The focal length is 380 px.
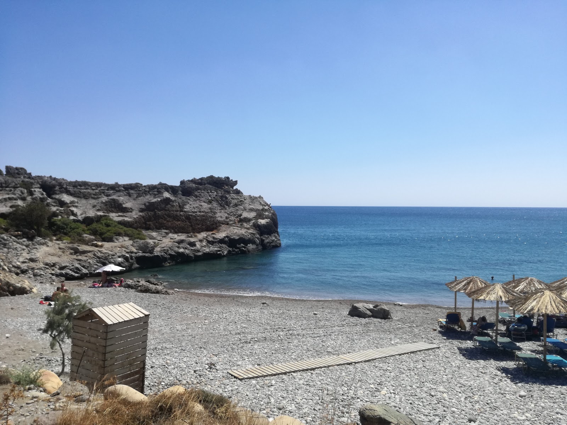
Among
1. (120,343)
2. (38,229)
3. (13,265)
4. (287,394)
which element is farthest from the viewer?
(38,229)

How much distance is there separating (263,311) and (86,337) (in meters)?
13.5

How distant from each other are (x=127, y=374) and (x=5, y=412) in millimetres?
2564

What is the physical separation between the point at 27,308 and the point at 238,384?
42.3 feet

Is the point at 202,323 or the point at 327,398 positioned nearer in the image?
the point at 327,398

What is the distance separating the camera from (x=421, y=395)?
9258 millimetres

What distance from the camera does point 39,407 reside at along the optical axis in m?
5.65

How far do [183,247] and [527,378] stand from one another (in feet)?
125

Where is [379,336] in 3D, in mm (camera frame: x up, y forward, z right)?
(-5029, 15453, 3867)

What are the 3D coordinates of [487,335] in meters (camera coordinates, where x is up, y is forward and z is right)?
(-4.93, 15.23, 8.15)

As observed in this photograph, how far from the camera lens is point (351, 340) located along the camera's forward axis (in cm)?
1474

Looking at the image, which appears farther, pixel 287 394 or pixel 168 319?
pixel 168 319

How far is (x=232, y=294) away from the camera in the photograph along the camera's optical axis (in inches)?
1139

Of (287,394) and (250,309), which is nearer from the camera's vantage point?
(287,394)

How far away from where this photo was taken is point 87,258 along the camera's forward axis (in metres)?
32.8

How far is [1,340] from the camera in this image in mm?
12375

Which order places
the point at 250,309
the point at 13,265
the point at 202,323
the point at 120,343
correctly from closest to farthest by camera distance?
the point at 120,343 → the point at 202,323 → the point at 250,309 → the point at 13,265

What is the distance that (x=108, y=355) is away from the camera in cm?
743

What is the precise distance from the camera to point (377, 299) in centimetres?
2780

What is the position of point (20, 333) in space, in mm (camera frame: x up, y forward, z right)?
(-4236, 13359, -9197)

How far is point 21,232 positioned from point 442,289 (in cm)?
3560

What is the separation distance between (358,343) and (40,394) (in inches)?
420

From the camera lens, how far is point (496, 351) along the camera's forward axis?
13.5 m
